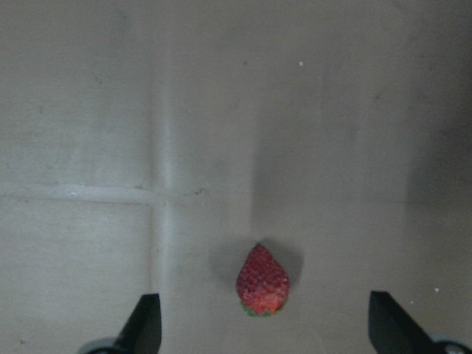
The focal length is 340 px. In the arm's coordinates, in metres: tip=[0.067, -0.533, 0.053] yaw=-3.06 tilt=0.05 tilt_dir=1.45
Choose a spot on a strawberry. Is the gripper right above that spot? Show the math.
Strawberry: at (262, 284)
Where the gripper would land: (259, 270)
Gap right in the image ≈ 0.002 m
Gap up in the image ≈ -0.006 m
Image right, in the arm's axes = (cos(yaw), sin(yaw)) = (cos(-3.06), sin(-3.06)) = (-0.997, -0.082)
Image up, in the arm's axes = (-sin(yaw), cos(yaw)) = (0.082, -0.997)
Move = gap right × image right + gap up × image up = 0.002 × (-0.997, -0.082) + (-0.006) × (0.082, -0.997) = (-0.002, 0.006) m
Goal = tip + move = (0.067, -0.533) + (-0.002, 0.006) = (0.065, -0.527) m
Distance to move = √((-0.002)² + 0.006²) = 0.006 m
Lined up (within 0.02 m)? 0.006 < 0.02, so yes
